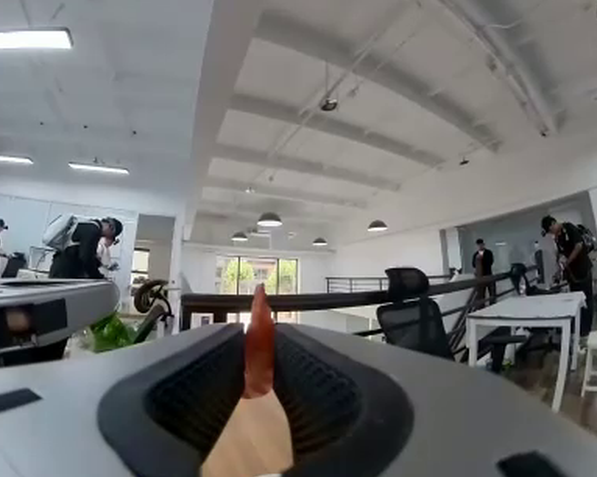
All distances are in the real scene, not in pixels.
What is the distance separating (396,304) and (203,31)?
3.15 metres

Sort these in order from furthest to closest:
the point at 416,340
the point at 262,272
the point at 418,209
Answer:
the point at 262,272 → the point at 418,209 → the point at 416,340

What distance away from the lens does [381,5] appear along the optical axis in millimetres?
1709

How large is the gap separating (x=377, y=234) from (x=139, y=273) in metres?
6.28

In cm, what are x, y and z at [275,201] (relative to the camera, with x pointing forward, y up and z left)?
(671.4, 105.4, 66.1)

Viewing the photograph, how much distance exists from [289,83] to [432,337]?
10.914 feet

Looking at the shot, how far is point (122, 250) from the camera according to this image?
432.1 centimetres

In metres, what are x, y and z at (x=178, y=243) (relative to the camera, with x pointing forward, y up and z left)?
(5.002, -0.174, 2.751)

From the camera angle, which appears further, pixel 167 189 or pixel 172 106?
pixel 167 189

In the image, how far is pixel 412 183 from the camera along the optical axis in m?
6.05

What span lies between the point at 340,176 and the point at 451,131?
263.4 cm

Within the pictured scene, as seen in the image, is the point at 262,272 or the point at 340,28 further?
the point at 262,272

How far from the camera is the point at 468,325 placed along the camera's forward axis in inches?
64.74

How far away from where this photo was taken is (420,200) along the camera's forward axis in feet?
19.20

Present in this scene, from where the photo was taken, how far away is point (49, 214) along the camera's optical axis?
346.3 centimetres

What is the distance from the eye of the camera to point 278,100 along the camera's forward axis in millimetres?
3277

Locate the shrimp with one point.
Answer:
(256, 351)

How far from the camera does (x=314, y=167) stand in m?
5.36
